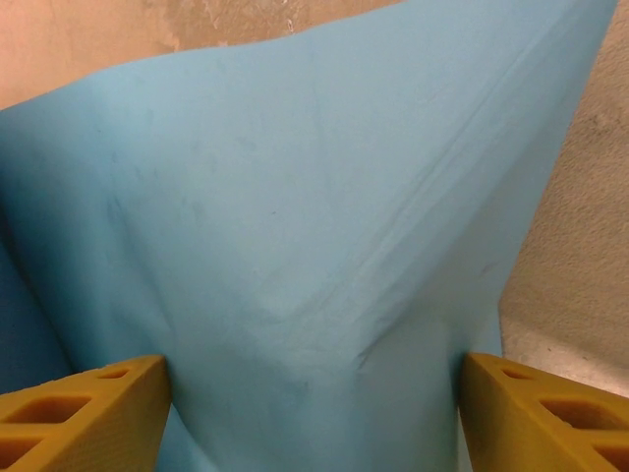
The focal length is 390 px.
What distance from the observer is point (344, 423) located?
3.06 inches

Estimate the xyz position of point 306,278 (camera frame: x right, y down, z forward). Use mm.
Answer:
(-1, 10, 84)

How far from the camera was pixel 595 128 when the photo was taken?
0.290ft

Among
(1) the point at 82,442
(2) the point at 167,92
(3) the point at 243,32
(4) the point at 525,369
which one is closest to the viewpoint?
(1) the point at 82,442

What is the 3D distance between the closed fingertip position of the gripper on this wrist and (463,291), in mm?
41

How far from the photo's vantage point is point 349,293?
0.267 ft

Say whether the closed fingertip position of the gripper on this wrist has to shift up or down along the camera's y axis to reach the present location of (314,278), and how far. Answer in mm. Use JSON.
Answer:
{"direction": "up", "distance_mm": 24}

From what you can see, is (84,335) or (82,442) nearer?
(82,442)

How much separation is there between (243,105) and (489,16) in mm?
62

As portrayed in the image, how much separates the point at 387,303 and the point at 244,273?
0.032 meters

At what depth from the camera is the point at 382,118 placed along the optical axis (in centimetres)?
9.0

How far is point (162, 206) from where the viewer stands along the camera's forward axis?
0.321 ft

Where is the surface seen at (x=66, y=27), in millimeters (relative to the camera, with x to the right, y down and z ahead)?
(-154, -129, 240)

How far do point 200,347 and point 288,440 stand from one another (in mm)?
28

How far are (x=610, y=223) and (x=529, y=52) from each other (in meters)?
0.044

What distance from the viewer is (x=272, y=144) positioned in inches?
3.69

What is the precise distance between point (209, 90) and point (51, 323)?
101 mm

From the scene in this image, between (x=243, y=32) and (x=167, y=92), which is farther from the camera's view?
(x=243, y=32)

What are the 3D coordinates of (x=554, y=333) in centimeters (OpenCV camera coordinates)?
(6.4, 2.7, 10.2)

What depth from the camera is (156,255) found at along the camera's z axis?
0.320 feet

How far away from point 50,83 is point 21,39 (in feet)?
0.183

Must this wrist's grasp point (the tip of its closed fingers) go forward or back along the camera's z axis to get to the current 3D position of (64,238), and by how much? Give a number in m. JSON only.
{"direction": "forward", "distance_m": 0.028}

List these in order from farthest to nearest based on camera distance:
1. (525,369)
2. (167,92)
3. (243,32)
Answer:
(243,32), (167,92), (525,369)

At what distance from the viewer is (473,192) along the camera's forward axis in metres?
0.090

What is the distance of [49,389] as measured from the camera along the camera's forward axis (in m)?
0.073

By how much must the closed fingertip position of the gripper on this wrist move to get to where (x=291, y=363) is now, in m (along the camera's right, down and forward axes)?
(-0.005, -0.007, -0.014)

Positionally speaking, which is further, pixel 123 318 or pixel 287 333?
pixel 123 318
